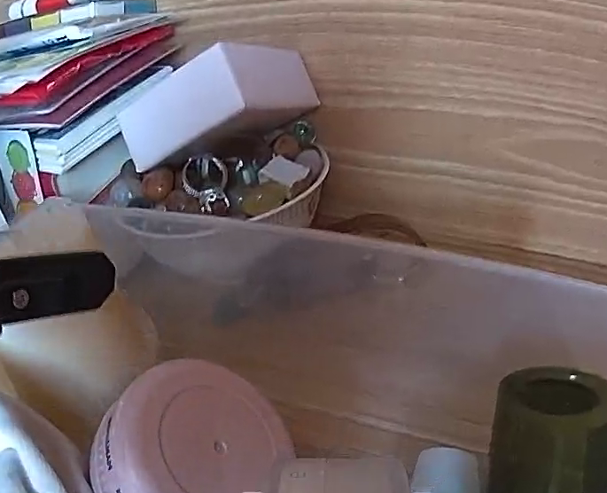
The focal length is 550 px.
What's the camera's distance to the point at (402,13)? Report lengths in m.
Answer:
0.249 m
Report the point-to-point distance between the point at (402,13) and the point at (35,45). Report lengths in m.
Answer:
0.178 m
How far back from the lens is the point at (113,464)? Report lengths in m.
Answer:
0.129 m
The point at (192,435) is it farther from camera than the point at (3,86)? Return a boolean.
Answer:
false
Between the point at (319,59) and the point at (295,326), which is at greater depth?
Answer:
the point at (319,59)
